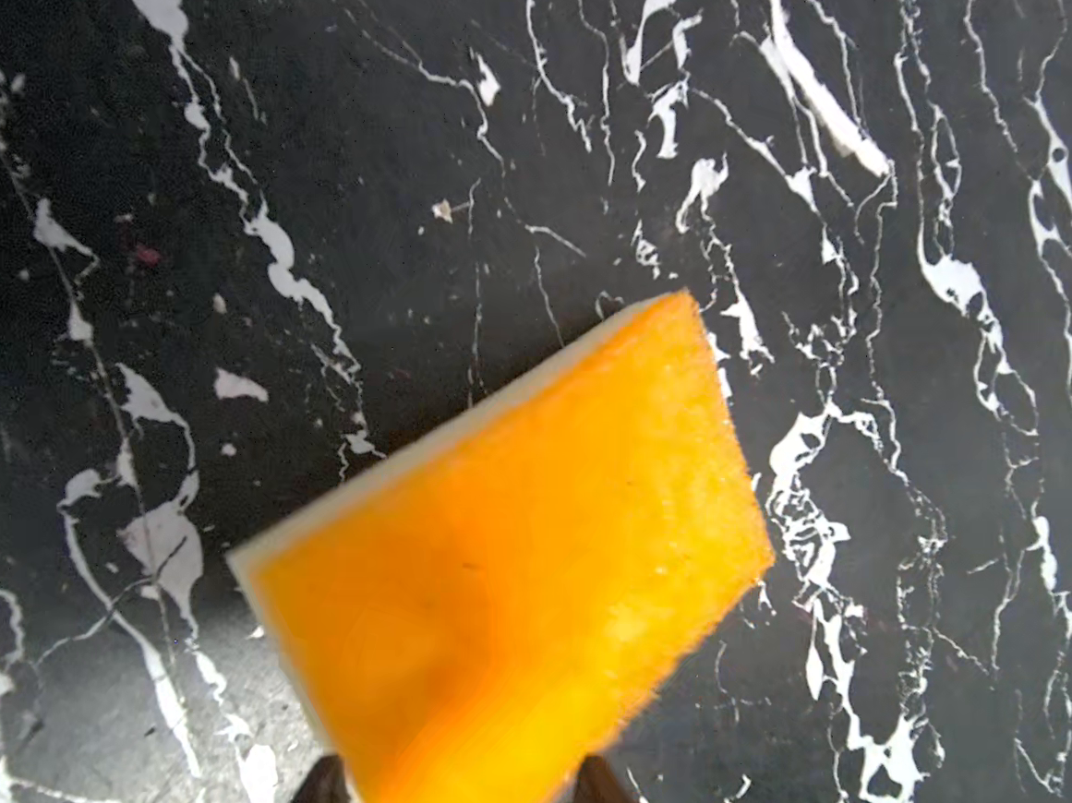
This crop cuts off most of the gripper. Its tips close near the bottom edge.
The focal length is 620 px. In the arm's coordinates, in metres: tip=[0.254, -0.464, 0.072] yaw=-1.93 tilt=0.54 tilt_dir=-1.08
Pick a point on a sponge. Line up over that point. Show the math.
Sponge: at (511, 590)
Spot straight below the gripper: (425, 724)
Offset right in the image ≈ 0.019 m
Offset up in the image ≈ 0.020 m
Image right, in the arm's axes = (cos(yaw), sin(yaw)) = (cos(-1.93), sin(-1.93)) = (-0.352, -0.936)
Image up, in the arm's axes = (-sin(yaw), cos(yaw)) = (0.936, -0.352)
Move = offset right × image right + offset up × image up = 0.019 × (-0.352, -0.936) + 0.020 × (0.936, -0.352) = (0.012, -0.025) m
New position = tip + move = (0.254, -0.464) + (0.012, -0.025) = (0.266, -0.489) m
Length of the move = √(0.012² + (-0.025)²) = 0.028 m
Lined up already (within 0.02 m)? 0.028 ≥ 0.02, so no
